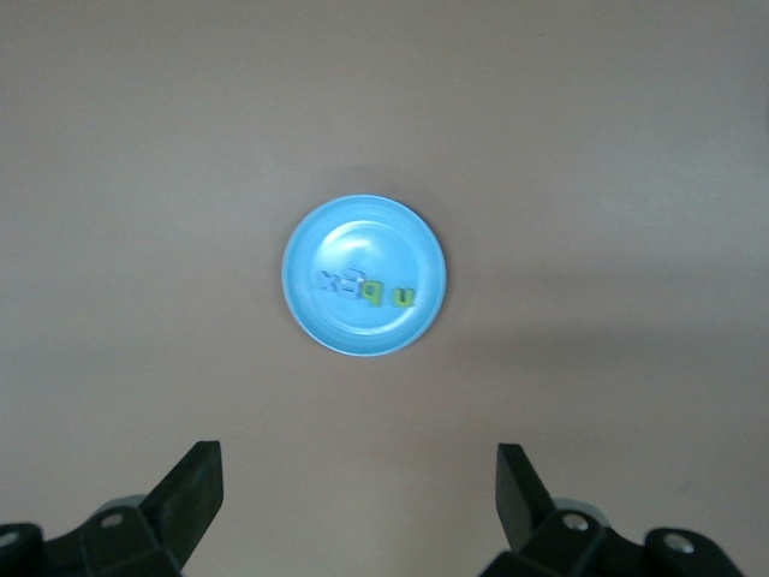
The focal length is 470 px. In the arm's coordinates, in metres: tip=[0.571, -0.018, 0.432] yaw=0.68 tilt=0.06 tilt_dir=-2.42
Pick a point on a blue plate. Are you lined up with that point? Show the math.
Blue plate: pixel (364, 265)
Spot straight below the gripper: (399, 311)
Offset right in the picture: about -0.043 m
Offset up in the picture: about 0.061 m
Picture right, in the arm's axes = (cos(yaw), sin(yaw)) = (cos(0.68), sin(0.68)) = (0.778, 0.629)
Picture up, in the arm's axes = (-sin(yaw), cos(yaw)) = (-0.629, 0.778)
Move = offset right * picture right + offset up * picture up = -0.043 * (0.778, 0.629) + 0.061 * (-0.629, 0.778) = (-0.072, 0.020) m
Goal = tip + move = (0.571, -0.018) + (-0.072, 0.020) = (0.499, 0.002) m
Length of the move = sqrt((-0.072)^2 + 0.020^2) = 0.075 m
Lined up (within 0.02 m)? 0.075 >= 0.02, so no
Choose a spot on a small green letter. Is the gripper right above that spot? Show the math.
Small green letter: pixel (369, 289)
Spot straight below the gripper: (399, 311)
Offset right in the picture: about -0.038 m
Offset up in the picture: about 0.029 m
Picture right, in the arm's axes = (cos(yaw), sin(yaw)) = (cos(0.68), sin(0.68)) = (0.778, 0.629)
Picture up, in the arm's axes = (-sin(yaw), cos(yaw)) = (-0.629, 0.778)
Move = offset right * picture right + offset up * picture up = -0.038 * (0.778, 0.629) + 0.029 * (-0.629, 0.778) = (-0.048, -0.001) m
Goal = tip + move = (0.571, -0.018) + (-0.048, -0.001) = (0.523, -0.019) m
Length of the move = sqrt((-0.048)^2 + (-0.001)^2) = 0.048 m
Lined up (within 0.02 m)? 0.048 >= 0.02, so no
